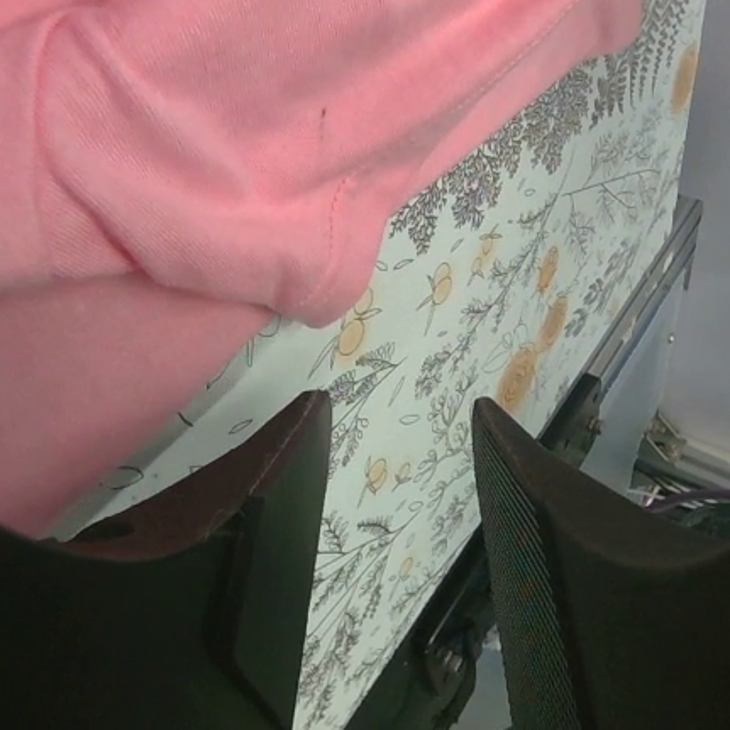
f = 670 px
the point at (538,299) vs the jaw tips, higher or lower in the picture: higher
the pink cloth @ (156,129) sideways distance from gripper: left 0.034 meters
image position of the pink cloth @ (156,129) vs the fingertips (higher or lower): higher
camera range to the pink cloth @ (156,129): 0.096 meters
